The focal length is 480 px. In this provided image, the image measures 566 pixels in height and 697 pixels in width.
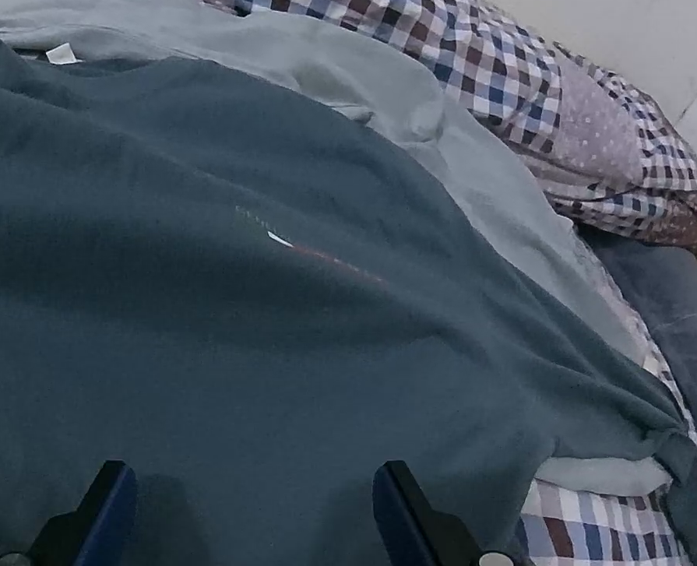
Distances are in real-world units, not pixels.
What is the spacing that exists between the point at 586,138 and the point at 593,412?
2.077 ft

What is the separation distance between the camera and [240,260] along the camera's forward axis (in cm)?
17.1

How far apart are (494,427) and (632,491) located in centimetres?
21.4

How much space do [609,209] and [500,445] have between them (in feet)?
2.708

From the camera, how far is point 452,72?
0.642 m

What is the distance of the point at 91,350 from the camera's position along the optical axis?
13.6 cm

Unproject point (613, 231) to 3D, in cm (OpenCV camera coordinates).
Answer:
(57.9, -12.6, 92.4)

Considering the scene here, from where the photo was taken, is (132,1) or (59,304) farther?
(132,1)

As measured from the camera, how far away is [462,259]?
0.902ft

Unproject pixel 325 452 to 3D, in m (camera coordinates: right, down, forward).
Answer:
(-0.007, 0.059, 0.162)

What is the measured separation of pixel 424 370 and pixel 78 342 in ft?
0.465

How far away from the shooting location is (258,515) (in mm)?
135

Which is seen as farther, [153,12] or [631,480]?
[153,12]

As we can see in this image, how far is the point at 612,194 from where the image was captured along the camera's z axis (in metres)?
0.840

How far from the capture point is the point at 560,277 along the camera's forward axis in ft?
1.427

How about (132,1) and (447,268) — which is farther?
(132,1)

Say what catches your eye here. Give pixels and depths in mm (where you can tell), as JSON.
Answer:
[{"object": "paler grey-blue cloth", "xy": [181, 34], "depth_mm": 343}, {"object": "dark teal knit garment", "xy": [42, 291], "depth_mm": 132}, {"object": "small white label", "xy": [61, 55]}]

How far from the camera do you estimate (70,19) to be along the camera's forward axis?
31.8 cm
